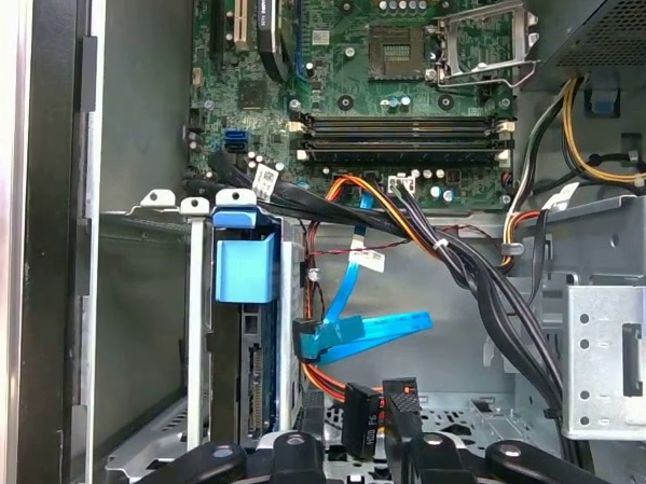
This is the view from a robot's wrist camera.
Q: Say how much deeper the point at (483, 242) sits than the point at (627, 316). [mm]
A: 155
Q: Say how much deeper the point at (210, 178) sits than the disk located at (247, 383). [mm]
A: 134
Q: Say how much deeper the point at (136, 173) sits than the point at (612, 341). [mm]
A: 82
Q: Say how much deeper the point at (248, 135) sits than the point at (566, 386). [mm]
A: 158
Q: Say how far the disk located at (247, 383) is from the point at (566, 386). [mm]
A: 131
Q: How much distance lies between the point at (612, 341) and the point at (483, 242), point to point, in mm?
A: 160
